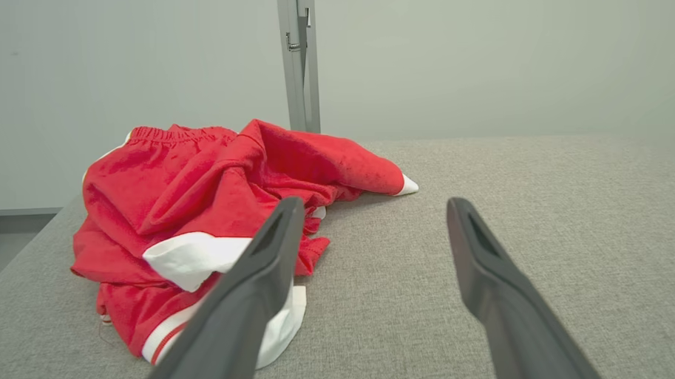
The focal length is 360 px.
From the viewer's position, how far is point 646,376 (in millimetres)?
187

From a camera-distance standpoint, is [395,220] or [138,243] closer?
[138,243]

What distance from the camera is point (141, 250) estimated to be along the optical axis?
0.24 m

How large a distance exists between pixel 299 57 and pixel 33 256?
51.6cm

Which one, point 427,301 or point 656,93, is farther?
point 656,93

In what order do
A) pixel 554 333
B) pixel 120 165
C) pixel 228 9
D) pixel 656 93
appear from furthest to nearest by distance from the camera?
pixel 656 93, pixel 228 9, pixel 120 165, pixel 554 333

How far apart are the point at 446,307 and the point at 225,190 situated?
0.16 meters

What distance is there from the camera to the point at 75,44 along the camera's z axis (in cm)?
64.7

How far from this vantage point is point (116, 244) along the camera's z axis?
0.25 m

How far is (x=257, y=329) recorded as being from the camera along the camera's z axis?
0.07 meters

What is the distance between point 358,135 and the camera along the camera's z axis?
0.78 meters

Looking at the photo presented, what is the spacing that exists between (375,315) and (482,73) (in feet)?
2.10

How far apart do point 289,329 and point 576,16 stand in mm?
782

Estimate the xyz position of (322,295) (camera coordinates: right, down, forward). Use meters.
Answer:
(-0.010, 0.071, 0.242)

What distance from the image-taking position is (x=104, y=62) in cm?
66.5

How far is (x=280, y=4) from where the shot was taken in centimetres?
63.8

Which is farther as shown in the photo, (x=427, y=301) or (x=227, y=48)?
(x=227, y=48)

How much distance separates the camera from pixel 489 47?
687mm

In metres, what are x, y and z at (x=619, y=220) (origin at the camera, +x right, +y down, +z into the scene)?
(0.241, 0.027, 0.288)

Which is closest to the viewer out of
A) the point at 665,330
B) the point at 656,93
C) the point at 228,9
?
the point at 665,330

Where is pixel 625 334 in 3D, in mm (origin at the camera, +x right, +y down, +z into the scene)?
(177, 90, 206)

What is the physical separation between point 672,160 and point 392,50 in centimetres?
47.6

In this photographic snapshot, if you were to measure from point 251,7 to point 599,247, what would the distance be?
627 millimetres
